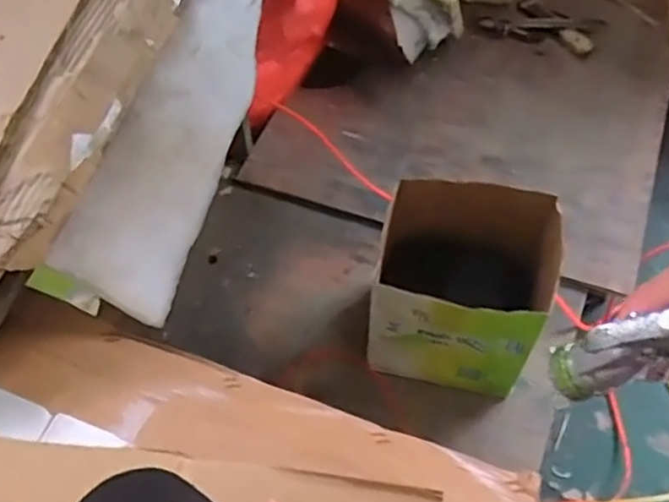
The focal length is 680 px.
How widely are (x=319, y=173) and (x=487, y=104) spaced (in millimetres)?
385

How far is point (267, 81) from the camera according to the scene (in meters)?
1.346

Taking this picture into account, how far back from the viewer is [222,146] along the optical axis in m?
0.667

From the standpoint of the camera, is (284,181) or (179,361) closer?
(179,361)

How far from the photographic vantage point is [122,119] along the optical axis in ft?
1.910

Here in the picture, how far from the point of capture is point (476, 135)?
138.8 cm

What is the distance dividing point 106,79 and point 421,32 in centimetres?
95.2

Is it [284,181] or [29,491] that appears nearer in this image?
[29,491]

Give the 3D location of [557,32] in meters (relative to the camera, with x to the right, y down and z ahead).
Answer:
(0.499, -0.489, 1.531)

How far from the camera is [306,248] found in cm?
130.2

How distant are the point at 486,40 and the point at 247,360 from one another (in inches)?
34.64

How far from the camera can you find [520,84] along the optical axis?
4.747 ft

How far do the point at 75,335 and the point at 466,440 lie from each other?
0.775 m

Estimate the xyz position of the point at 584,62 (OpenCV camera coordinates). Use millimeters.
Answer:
(550, -414, 1507)

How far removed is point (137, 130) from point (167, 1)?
129mm

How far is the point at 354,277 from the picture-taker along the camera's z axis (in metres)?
1.277

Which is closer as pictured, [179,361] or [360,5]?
[179,361]

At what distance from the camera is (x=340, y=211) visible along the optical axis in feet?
4.293

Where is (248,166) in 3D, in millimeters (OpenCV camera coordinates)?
(-173, -169, 1369)

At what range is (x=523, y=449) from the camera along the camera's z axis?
1144mm

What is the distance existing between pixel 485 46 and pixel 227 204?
0.674 m

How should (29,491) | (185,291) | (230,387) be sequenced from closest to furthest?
1. (29,491)
2. (230,387)
3. (185,291)

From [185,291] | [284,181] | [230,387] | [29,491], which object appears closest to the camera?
[29,491]
